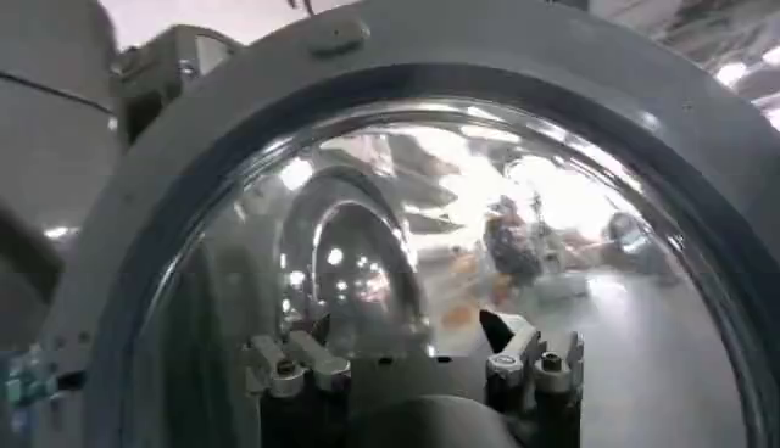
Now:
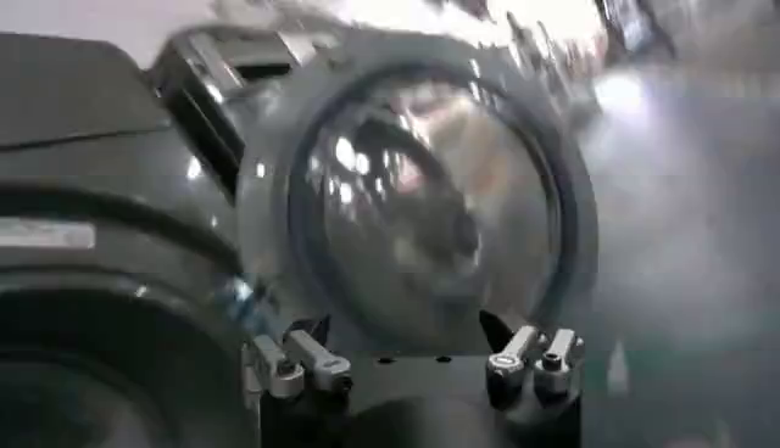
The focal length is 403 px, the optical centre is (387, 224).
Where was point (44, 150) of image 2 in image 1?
out of view
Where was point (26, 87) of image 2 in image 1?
out of view
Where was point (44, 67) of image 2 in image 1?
out of view
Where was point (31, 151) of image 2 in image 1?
out of view
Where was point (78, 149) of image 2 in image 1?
out of view
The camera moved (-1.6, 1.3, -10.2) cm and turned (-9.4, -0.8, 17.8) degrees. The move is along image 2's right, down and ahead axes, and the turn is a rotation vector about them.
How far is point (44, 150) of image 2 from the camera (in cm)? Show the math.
In image 1: out of view, so can't triangulate
Depth ≈ 37.0 cm
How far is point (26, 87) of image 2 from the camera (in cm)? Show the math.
In image 1: out of view, so can't triangulate
Depth ≈ 38.7 cm
